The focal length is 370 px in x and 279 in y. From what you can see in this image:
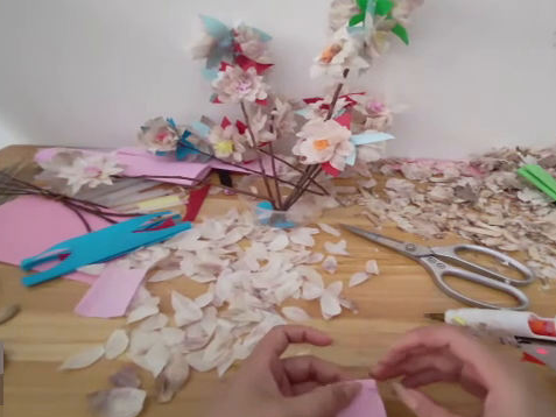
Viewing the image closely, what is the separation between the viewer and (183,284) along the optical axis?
0.391 m

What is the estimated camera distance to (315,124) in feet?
1.304

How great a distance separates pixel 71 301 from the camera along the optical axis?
0.377 meters

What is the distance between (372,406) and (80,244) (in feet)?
1.064

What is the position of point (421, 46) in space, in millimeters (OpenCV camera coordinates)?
(189, -285, 437)

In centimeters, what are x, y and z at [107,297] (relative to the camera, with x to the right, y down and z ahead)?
(-14.8, 10.2, 37.6)

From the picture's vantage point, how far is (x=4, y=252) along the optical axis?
0.440m

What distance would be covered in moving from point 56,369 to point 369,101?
0.473 meters

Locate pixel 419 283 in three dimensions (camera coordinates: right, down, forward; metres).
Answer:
(0.148, 0.102, 0.379)

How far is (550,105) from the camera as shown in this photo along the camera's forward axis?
0.488 meters

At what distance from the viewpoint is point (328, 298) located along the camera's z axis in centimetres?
36.4

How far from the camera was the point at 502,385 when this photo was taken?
0.648 feet

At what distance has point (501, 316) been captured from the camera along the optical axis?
271mm

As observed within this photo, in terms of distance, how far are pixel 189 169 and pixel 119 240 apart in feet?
0.582

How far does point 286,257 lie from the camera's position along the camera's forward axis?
414 mm

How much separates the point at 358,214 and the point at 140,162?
323mm
